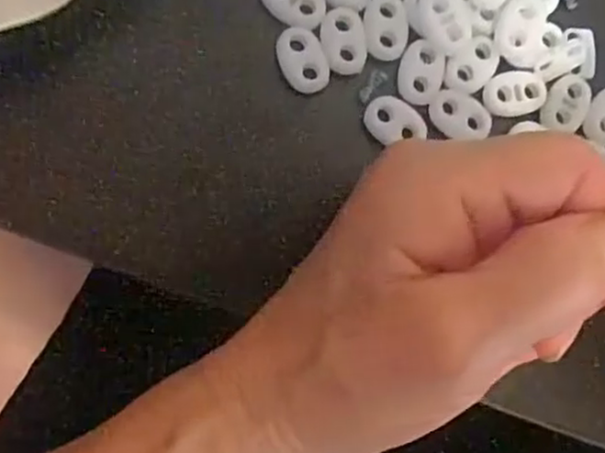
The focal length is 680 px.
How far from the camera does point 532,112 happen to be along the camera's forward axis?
0.239m

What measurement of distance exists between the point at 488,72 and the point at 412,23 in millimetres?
32

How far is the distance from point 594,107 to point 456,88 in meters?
0.051

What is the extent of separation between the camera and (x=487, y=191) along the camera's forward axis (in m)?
0.158

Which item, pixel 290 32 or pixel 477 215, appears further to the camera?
pixel 290 32

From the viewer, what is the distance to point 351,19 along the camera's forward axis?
0.758 feet

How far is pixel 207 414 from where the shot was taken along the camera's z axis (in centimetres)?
17.3

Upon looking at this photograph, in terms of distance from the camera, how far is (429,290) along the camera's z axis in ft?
0.496

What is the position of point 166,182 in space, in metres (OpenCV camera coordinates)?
(-0.046, -0.015, 0.232)

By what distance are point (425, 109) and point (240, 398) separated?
11.9 centimetres

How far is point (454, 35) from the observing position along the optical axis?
0.751 feet

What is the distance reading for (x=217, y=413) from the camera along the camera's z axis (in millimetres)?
172

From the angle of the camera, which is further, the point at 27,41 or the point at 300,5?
the point at 300,5

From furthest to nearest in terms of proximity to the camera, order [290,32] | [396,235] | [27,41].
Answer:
[290,32], [27,41], [396,235]

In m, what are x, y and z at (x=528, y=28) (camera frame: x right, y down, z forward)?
(0.077, -0.068, 0.233)

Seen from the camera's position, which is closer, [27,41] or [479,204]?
[479,204]

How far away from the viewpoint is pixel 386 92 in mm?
235

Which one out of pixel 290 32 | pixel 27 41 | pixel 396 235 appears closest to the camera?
pixel 396 235

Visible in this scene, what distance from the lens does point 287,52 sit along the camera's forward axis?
0.741ft

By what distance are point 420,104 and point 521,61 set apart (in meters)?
0.040

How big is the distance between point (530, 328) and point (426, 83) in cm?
11.1

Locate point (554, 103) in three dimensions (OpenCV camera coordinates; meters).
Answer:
(0.088, -0.043, 0.238)

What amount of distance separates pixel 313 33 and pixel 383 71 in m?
0.027
